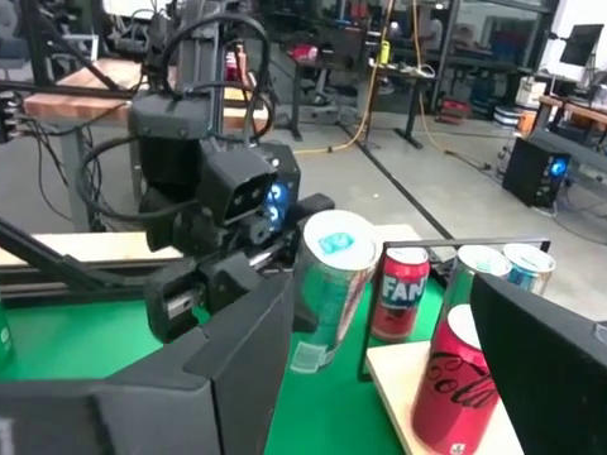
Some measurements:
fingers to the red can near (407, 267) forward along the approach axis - 343 mm
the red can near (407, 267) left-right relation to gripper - right
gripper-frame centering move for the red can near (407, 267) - right 53 mm and down 163 mm
